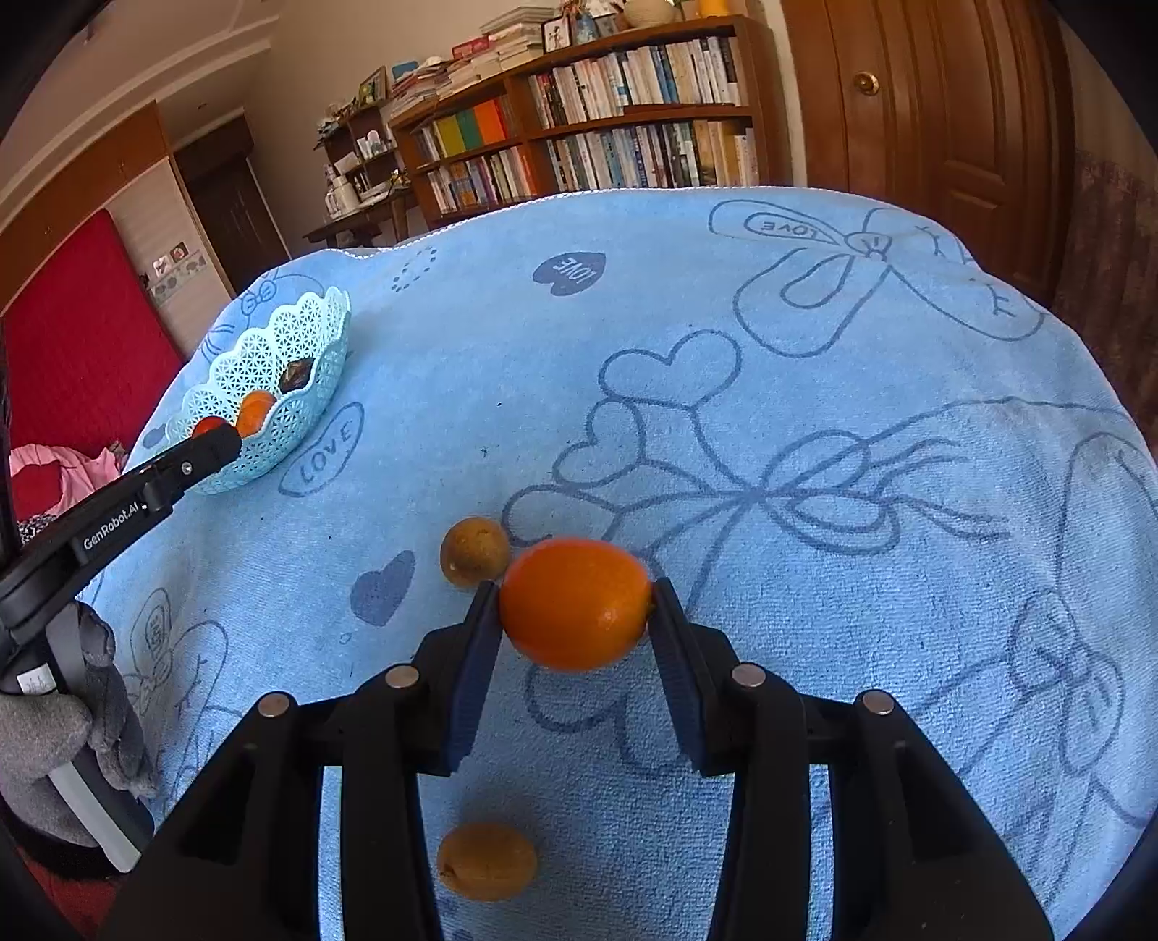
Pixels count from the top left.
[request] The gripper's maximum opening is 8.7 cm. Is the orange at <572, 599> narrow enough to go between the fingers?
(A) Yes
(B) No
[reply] (A)
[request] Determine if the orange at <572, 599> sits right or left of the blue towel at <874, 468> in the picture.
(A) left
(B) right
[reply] (A)
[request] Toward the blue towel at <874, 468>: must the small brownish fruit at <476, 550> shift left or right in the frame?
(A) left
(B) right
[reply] (B)
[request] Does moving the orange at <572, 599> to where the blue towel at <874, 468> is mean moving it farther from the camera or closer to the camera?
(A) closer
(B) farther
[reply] (B)
